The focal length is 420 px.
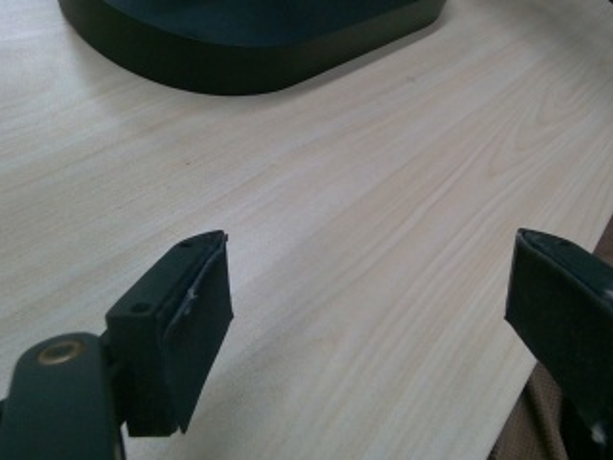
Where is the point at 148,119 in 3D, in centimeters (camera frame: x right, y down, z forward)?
(-7.1, -5.0, 19.0)

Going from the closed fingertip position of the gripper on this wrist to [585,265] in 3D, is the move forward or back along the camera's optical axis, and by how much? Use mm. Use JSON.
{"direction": "back", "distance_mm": 36}

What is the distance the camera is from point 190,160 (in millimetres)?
184

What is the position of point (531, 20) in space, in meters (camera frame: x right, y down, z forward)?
(0.211, -0.197, 0.375)

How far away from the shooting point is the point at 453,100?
264mm

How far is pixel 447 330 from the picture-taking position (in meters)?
0.171

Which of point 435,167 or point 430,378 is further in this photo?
point 435,167

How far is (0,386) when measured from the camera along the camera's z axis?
12.3cm

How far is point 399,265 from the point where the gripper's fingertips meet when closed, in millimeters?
75

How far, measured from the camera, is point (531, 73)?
1.035 feet

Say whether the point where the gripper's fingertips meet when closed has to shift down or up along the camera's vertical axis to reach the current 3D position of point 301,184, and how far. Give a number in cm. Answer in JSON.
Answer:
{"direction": "up", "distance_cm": 2.7}

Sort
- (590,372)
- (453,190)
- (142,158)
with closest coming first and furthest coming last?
1. (590,372)
2. (142,158)
3. (453,190)

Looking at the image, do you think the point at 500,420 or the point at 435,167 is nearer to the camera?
the point at 500,420

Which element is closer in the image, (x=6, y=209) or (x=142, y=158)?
(x=6, y=209)

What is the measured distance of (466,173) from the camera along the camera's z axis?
22.9 cm

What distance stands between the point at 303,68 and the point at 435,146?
3.38 inches

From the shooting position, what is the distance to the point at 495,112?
271 millimetres

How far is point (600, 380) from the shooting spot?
2.64 inches

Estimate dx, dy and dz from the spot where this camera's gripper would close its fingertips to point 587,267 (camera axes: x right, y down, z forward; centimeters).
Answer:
(3.6, 0.1, -3.7)

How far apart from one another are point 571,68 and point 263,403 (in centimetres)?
37.6

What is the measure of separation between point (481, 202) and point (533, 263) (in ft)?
0.476

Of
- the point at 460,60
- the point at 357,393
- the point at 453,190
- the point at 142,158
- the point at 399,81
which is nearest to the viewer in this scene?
the point at 357,393

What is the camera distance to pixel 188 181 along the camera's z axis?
17.7cm

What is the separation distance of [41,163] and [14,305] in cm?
5.8

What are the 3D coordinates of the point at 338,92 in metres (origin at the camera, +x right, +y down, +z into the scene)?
(0.018, -0.078, 0.236)

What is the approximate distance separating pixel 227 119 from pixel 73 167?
7.0cm

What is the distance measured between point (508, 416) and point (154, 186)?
0.168 m
